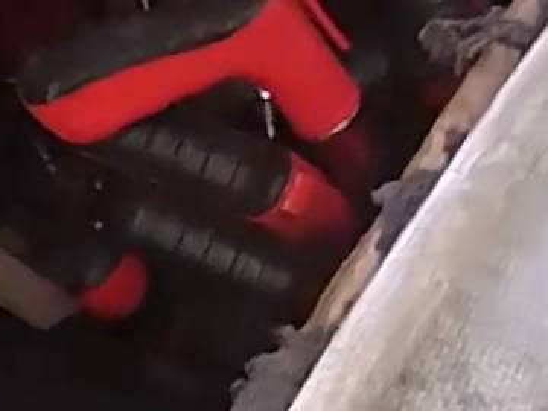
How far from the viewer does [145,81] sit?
37.5 centimetres

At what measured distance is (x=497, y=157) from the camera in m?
0.31

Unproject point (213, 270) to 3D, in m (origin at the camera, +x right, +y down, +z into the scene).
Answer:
(-0.026, 0.028, 0.445)

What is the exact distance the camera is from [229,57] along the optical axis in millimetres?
391

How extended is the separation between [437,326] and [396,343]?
14 millimetres

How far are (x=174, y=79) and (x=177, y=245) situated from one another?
91mm

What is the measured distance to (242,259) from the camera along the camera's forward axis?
1.442 ft

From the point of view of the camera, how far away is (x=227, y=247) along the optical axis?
17.26 inches

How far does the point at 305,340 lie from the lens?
0.934ft

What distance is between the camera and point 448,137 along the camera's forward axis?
12.64 inches

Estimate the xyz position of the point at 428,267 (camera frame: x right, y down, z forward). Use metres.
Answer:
(0.041, 0.017, 0.288)

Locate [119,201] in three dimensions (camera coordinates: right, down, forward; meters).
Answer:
(-0.067, -0.002, 0.439)

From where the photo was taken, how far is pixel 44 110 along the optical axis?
0.38m

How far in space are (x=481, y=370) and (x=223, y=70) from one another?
0.521 feet

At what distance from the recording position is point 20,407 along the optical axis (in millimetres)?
404

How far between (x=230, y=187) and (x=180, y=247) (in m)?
0.04

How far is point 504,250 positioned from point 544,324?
0.02 meters
